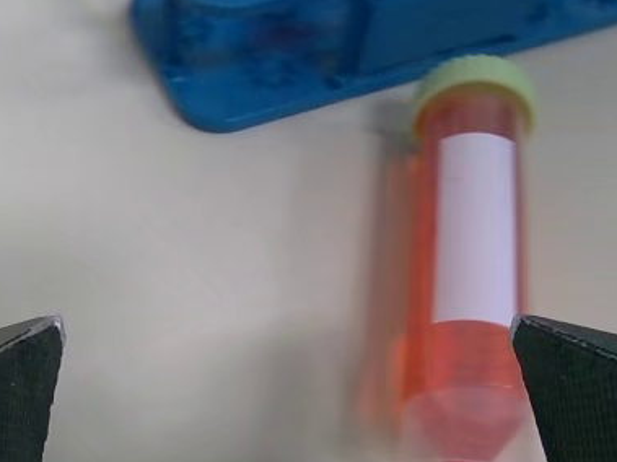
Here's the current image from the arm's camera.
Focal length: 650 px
* **camera depth of pixel x=495, y=100 (metres):** 0.186
* **closer to viewer pixel x=35, y=461 vs pixel x=131, y=33:** pixel x=35, y=461
* **distance from camera to pixel x=503, y=186 (metres):** 0.170
* **estimated 3D distance, pixel x=303, y=187 to pixel x=503, y=186 (metres):** 0.058
